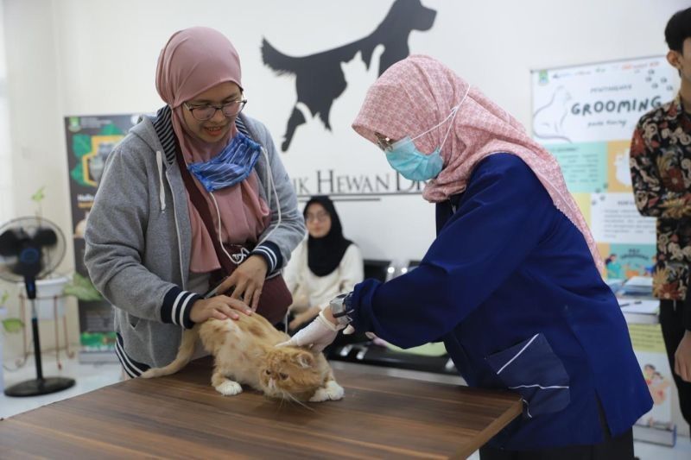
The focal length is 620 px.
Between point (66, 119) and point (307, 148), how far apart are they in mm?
2473

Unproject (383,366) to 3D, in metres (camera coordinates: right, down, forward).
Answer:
(0.26, 0.92, 4.14)

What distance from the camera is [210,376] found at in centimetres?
166

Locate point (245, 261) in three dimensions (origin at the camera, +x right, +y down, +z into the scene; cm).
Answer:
(-29, 9, 178)

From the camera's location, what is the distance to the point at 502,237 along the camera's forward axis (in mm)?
1273

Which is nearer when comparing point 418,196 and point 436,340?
point 436,340

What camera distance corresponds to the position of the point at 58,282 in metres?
5.66

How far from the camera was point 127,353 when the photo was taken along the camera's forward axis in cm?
180

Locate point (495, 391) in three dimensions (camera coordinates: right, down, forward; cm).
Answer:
(35, 38, 144)

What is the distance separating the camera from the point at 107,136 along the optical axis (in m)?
5.90

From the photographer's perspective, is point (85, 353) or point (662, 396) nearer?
point (662, 396)

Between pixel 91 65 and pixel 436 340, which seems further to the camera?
pixel 91 65

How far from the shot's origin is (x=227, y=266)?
1772 millimetres

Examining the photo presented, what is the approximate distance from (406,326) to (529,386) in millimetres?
322

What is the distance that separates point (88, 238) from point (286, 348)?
616 millimetres

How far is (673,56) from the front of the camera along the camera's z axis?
8.14 feet

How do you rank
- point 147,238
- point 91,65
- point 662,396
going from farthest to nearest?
point 91,65 → point 662,396 → point 147,238

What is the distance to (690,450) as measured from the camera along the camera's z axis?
349 cm

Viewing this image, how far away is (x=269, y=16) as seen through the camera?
540 centimetres

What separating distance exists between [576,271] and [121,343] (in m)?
1.31

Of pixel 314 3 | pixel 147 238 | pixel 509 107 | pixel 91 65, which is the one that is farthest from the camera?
pixel 91 65

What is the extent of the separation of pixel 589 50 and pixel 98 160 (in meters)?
4.46

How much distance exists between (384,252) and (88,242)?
11.6ft
